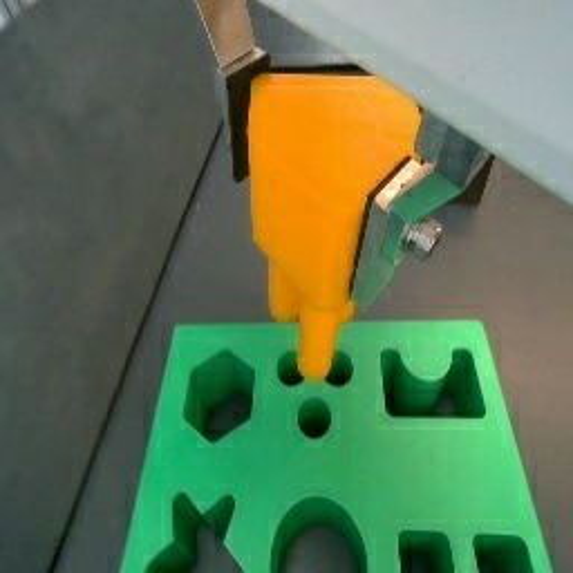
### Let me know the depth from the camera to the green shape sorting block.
8.4 in

